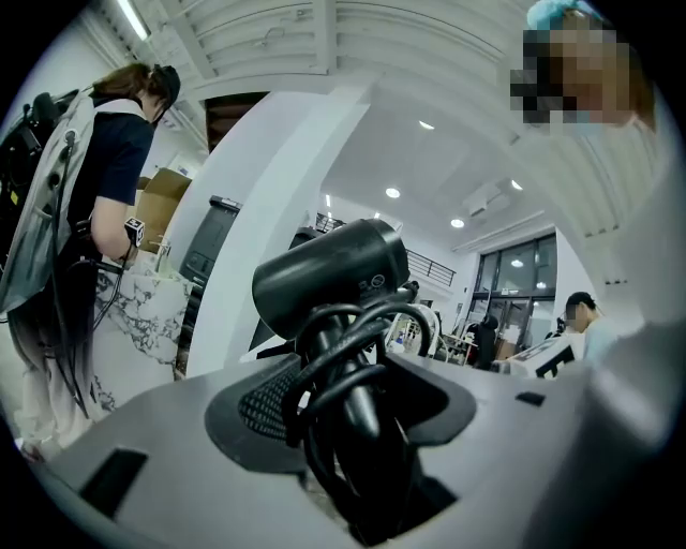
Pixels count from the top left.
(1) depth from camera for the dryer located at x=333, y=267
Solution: 104 mm.
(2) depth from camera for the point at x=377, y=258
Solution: 105 mm.
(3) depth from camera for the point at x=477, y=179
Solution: 3483 mm.
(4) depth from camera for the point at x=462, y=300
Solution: 5340 mm.
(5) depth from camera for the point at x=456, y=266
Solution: 6285 mm.
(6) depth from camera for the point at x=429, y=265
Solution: 6340 mm.
